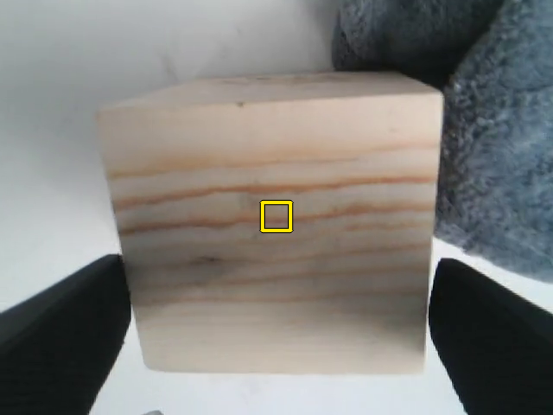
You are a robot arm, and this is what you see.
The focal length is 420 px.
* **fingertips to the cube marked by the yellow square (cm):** left by 0, then up by 3, then back by 1
